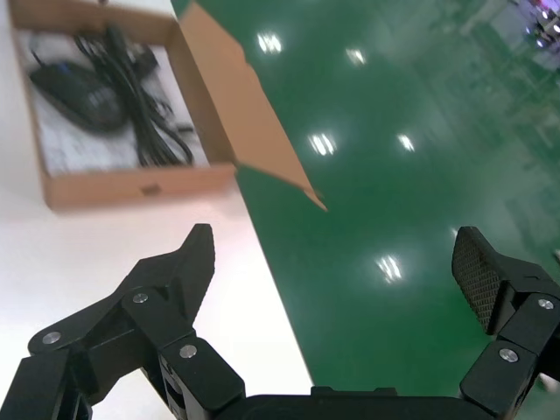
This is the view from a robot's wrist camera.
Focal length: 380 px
Seen from the camera, the box @ (x=131, y=185) lies at a depth of 38 centimeters.
Comparing the spot at (x=206, y=320) and the spot at (x=182, y=151), the smaller distance from the camera belongs to the spot at (x=206, y=320).
The spot at (x=65, y=63) and the box @ (x=131, y=185) sit about 16 centimeters from each other.
Seen from the camera, the spot at (x=117, y=147) lies at a depth of 42 centimeters.
In the depth comparison of the spot at (x=271, y=331) and the spot at (x=28, y=268), the closer one is the spot at (x=28, y=268).
